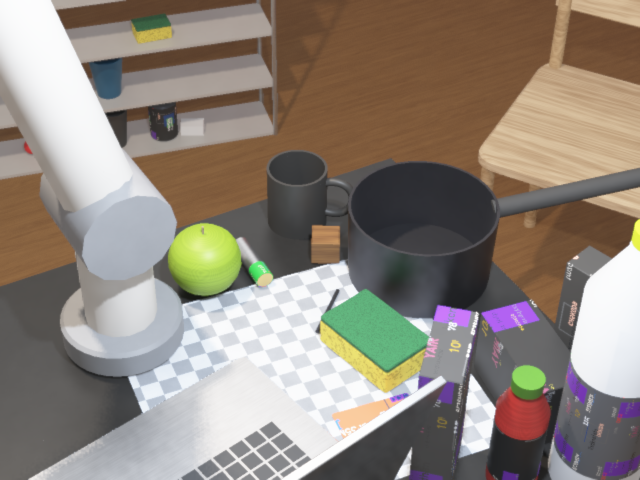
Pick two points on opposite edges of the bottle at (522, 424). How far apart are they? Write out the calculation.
Real span ≈ 5.0 cm
Edges: (493, 420), (547, 429)
Span in pixels = √((547 - 493)² + (429 - 420)²) = 55 px
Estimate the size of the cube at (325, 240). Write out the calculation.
Real span ≈ 4.2 cm
Edges: (325, 226), (325, 262)
Span in pixels = 262 - 226 = 36 px
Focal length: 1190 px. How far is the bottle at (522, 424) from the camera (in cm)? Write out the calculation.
Depth = focal length · real span / span in pixels = 1190 · 5.0 / 55 = 108.2 cm
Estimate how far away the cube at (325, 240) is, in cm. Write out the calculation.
Depth = focal length · real span / span in pixels = 1190 · 4.2 / 36 = 138.8 cm
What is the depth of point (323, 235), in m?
1.392
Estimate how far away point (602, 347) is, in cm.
101.8
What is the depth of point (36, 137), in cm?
107.0
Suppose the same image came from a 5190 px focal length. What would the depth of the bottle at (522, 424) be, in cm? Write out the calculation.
Depth = focal length · real span / span in pixels = 5190 · 5.0 / 55 = 471.8 cm
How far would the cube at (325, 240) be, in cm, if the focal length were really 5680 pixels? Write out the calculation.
Depth = focal length · real span / span in pixels = 5680 · 4.2 / 36 = 662.7 cm
